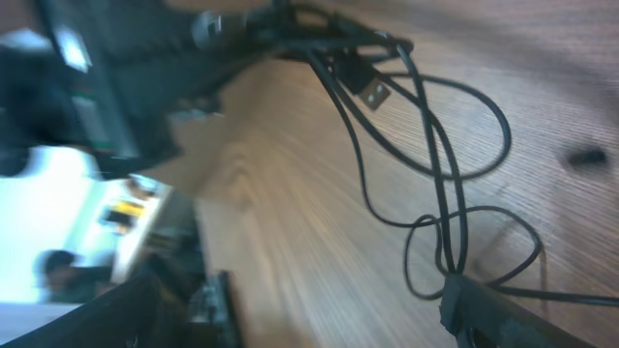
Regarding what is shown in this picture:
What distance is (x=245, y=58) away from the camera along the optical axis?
142mm

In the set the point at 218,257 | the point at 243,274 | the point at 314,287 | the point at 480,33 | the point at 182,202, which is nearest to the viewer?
the point at 480,33

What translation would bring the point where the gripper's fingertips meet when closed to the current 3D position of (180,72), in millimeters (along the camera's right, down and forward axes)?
(-55, -79, 42)

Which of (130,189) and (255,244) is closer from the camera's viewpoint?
(255,244)

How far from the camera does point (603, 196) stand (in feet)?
0.651

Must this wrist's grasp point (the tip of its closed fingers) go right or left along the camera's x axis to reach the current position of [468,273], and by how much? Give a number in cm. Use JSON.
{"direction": "right", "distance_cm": 12.8}

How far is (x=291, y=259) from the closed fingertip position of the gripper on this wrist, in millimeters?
357

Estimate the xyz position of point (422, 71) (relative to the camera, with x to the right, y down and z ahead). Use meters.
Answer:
(0.138, -0.122, 0.371)

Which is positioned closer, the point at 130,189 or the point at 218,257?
the point at 218,257

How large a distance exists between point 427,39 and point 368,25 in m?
0.155

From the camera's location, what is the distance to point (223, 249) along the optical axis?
0.636 meters

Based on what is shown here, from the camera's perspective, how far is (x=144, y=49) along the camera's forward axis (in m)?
0.132

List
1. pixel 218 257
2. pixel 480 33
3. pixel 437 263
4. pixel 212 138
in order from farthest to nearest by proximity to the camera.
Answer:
pixel 212 138
pixel 218 257
pixel 480 33
pixel 437 263

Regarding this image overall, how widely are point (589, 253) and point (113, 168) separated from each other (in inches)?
10.84

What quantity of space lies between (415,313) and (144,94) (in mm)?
262

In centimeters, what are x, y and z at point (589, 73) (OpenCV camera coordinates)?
(21.0, -7.4, 23.0)

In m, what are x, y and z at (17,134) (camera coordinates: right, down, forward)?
(-0.145, -0.019, 0.156)

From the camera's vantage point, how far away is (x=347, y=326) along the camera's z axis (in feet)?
1.048

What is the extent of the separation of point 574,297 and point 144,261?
8.016 feet

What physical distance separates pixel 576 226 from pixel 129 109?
271 millimetres

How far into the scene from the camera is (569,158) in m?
0.221

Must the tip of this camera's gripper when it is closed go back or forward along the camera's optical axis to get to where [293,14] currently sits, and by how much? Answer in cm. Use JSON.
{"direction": "forward", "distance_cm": 4.2}

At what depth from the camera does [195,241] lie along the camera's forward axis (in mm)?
2305

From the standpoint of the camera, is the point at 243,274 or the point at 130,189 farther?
the point at 130,189

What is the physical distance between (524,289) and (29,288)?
318.9 centimetres

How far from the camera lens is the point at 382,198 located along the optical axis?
34.7 centimetres

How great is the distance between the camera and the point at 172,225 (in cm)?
235.6
